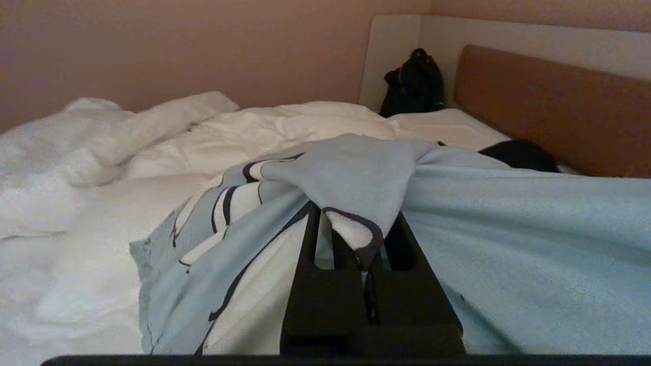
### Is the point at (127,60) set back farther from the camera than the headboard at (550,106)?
yes

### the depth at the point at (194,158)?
1.184 m

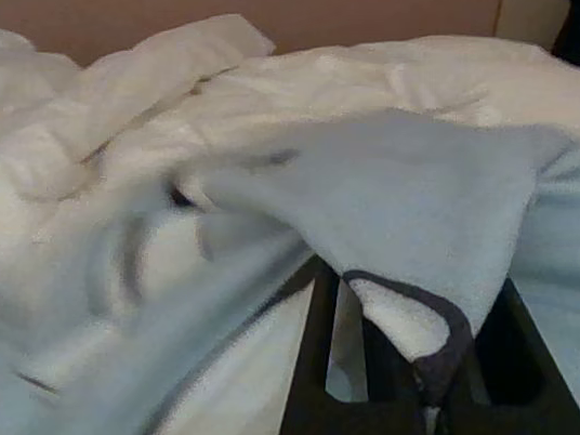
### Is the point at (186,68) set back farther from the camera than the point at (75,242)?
yes

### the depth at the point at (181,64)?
1.378 m

